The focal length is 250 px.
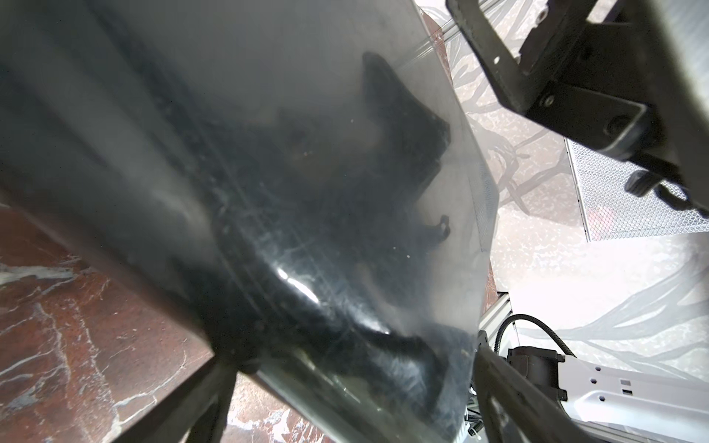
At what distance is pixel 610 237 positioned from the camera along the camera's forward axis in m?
0.510

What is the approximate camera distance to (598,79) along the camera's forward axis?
123 mm

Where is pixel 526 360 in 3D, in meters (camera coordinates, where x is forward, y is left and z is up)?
(0.383, -0.268, -0.203)

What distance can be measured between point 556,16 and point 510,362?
1.475ft

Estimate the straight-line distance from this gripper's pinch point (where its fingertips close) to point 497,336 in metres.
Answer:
0.633

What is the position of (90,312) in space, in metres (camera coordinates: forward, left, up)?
(0.162, 0.171, -0.056)

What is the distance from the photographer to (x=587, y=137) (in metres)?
0.118

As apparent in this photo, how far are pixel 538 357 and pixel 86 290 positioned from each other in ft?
1.722

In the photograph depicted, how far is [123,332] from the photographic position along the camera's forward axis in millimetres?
170

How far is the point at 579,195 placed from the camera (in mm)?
485

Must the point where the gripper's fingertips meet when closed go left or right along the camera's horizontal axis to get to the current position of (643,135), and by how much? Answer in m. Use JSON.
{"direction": "right", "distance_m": 0.127}

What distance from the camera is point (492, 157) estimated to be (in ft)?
2.298

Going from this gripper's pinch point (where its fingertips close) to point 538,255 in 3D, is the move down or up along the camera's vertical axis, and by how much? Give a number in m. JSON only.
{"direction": "down", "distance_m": 0.034}

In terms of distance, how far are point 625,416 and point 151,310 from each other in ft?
1.698

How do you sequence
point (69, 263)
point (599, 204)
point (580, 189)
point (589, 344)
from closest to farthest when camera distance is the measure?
point (69, 263) < point (580, 189) < point (599, 204) < point (589, 344)

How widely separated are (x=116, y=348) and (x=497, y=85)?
0.283 m

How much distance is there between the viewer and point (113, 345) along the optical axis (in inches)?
6.53

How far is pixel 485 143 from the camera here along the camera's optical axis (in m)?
0.710

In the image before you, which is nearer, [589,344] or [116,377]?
[116,377]

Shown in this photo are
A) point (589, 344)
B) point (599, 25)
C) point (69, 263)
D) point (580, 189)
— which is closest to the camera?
point (599, 25)

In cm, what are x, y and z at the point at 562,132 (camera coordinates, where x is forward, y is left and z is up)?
(12.9, -10.9, 4.3)

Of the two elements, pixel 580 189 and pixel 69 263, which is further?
pixel 580 189

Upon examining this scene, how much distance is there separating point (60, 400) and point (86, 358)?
21mm

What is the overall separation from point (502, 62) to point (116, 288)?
0.896ft

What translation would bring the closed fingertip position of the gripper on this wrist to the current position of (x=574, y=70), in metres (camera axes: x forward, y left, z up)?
(0.037, -0.118, 0.125)

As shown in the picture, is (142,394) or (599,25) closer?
(599,25)

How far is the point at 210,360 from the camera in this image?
3.37 inches
